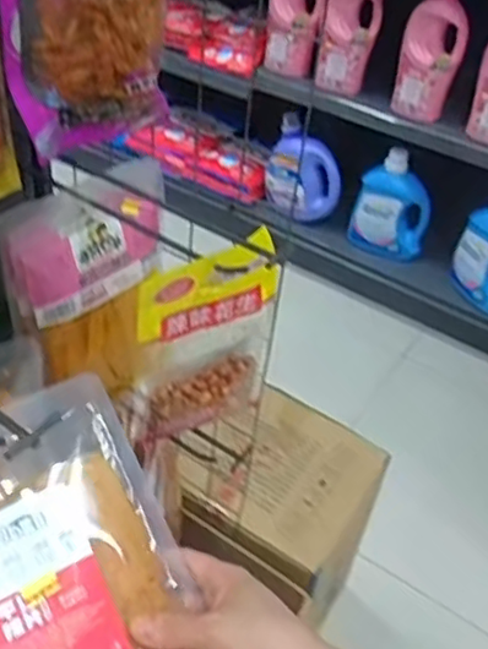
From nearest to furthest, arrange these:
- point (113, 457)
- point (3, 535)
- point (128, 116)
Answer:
point (3, 535) → point (113, 457) → point (128, 116)

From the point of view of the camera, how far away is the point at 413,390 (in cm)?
201.9

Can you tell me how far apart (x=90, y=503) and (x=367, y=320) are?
160.8 centimetres

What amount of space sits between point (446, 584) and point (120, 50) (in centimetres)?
120.4

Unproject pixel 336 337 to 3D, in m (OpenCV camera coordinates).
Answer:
(0.259, 0.035, 2.052)

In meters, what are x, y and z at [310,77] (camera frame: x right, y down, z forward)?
(0.173, -0.643, 1.860)

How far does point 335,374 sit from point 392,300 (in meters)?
0.261

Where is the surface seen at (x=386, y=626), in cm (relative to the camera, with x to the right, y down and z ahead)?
(27.7, 59.0, 146.2)

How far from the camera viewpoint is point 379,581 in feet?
4.764

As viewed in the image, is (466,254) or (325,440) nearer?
(325,440)

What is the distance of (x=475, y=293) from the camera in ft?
5.979

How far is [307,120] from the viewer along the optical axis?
6.264ft

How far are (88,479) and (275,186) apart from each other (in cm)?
164.1

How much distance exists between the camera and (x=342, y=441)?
3.796 feet

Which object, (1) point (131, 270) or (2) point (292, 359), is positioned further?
(2) point (292, 359)

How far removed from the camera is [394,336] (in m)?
2.000

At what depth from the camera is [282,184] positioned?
201.6 centimetres

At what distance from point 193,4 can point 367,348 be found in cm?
106.9

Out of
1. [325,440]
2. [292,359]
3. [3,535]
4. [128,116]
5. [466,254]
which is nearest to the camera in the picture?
[3,535]

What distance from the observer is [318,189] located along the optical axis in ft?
6.507

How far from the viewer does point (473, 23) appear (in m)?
1.575

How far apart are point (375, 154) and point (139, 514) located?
1.547m

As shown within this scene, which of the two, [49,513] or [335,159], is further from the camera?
[335,159]
